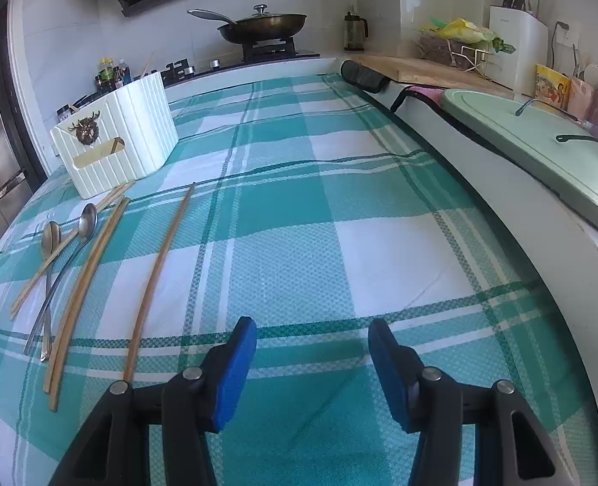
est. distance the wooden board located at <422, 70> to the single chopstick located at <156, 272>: 40.5 cm
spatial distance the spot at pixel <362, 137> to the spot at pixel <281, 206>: 15.3 cm
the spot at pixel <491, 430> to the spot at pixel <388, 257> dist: 12.3 cm
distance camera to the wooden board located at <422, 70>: 28.7 cm
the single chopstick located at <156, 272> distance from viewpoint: 17.3 cm
